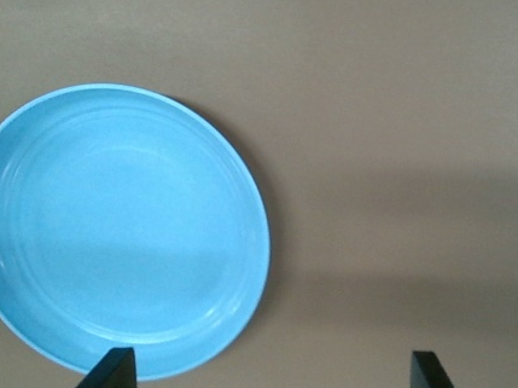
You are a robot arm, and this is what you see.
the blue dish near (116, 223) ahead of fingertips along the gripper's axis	15 cm.
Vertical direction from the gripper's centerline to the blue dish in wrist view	Up.
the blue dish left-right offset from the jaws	12 cm to the left.
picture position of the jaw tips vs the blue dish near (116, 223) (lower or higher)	Lower.
